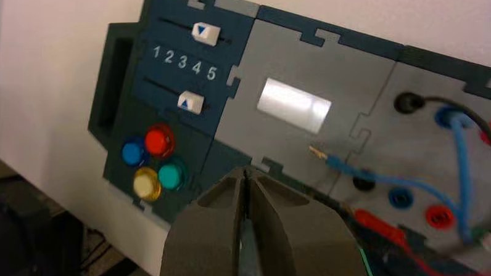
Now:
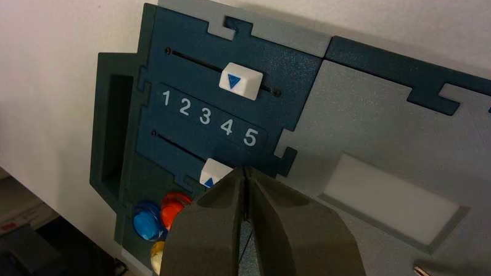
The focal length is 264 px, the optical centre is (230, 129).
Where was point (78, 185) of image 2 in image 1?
[66, 160]
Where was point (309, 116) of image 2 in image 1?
[248, 55]
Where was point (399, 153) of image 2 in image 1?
[297, 72]
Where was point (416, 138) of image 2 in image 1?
[306, 62]
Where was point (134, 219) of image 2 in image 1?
[122, 150]
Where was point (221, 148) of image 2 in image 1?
[192, 84]
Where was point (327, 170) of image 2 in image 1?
[258, 90]
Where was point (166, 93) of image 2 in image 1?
[157, 48]
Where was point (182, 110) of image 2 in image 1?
[167, 59]
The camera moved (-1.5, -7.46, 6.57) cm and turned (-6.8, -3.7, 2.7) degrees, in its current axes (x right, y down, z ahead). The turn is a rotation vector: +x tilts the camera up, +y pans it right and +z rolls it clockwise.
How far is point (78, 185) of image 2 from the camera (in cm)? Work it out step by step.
Same point in image 1: (66, 160)
Lens distortion: small
Corrected for the turn = (66, 160) rotated by (6.8, 3.7, -2.7) degrees = (91, 135)
Parallax in y = 135 − 185 = -50 px
Pixels from centre = 135 − 129 = 6 px
Depth = (focal length × move down − pixels from centre × move ahead) ÷ parallax = (264 × (-7.46) − 6 × 6.57) ÷ (-50) = (-1969.44 − 39.42) ÷ (-50) = -2008.86 ÷ (-50) = 40.2 cm
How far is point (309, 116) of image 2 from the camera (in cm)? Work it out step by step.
Same point in image 1: (248, 55)
Lens distortion: small
Corrected for the turn = (248, 55) rotated by (6.8, 3.7, -2.7) degrees = (262, 18)
Parallax in y = 18 − 116 = -98 px
Pixels from centre = 18 − 129 = -111 px
Depth = (focal length × move down − pixels from centre × move ahead) ÷ parallax = (264 × (-7.46) − (-111) × 6.57) ÷ (-98) = (-1969.44 − (-729.27)) ÷ (-98) = -1240.17 ÷ (-98) = 12.7 cm
